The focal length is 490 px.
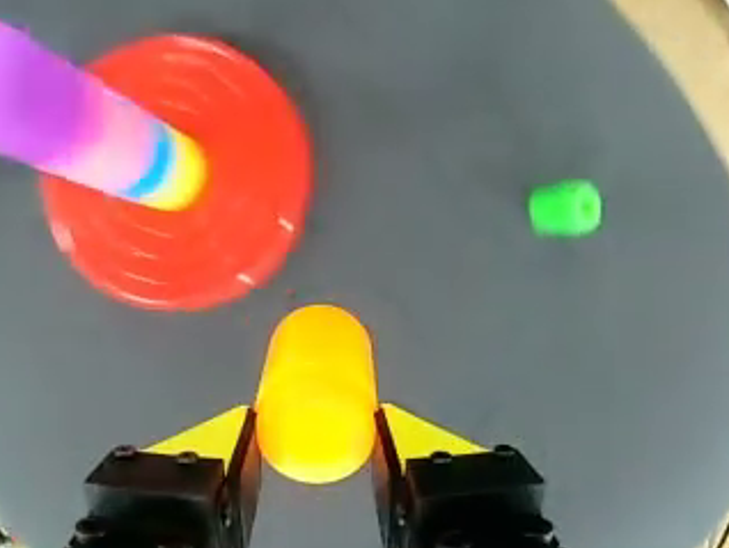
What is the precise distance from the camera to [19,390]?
289mm

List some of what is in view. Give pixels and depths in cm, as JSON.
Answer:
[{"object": "green cylinder", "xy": [565, 205], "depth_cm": 27.9}, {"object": "orange cylinder", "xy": [315, 393], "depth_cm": 10.9}]

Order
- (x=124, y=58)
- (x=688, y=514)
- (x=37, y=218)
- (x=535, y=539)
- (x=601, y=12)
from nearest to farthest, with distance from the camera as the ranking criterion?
(x=535, y=539) → (x=124, y=58) → (x=37, y=218) → (x=601, y=12) → (x=688, y=514)

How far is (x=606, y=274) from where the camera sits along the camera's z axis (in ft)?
1.077

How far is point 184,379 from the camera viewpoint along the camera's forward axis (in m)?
0.303

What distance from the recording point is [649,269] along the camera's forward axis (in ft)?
1.092

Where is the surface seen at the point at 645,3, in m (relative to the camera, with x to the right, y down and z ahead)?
(0.800, -0.726, 1.026)

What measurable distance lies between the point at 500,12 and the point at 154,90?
0.787 ft

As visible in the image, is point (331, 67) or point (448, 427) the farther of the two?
point (448, 427)

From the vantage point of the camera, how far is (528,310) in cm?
32.4

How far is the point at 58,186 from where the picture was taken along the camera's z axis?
0.259 m

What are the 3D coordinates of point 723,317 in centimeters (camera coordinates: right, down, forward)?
(32.4, 4.6, 34.9)

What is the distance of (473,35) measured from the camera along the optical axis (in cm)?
29.8

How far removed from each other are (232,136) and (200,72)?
0.046m

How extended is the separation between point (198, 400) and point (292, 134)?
0.184 meters

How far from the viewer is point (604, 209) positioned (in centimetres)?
32.2

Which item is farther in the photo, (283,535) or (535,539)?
(283,535)

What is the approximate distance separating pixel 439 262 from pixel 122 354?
0.722ft
